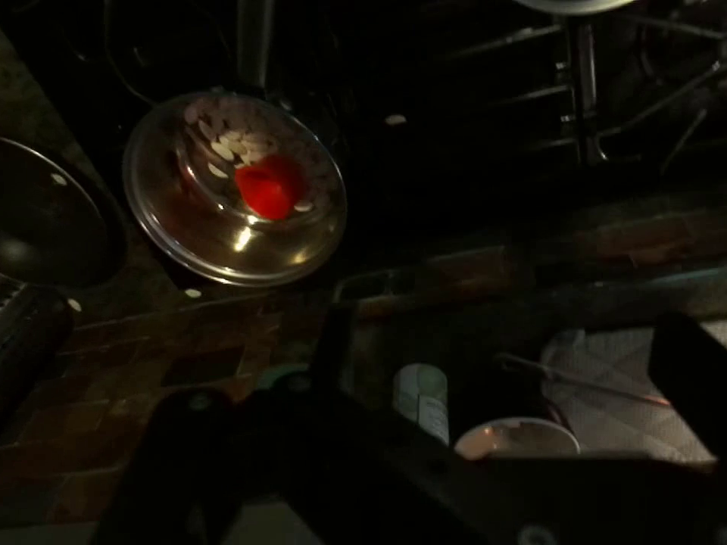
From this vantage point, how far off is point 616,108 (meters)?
0.489
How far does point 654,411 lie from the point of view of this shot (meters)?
0.519
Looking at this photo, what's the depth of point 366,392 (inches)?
21.9
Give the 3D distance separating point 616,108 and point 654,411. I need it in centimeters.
28.8
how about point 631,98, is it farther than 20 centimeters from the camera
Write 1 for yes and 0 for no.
1
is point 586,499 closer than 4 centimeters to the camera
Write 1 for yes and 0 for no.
0
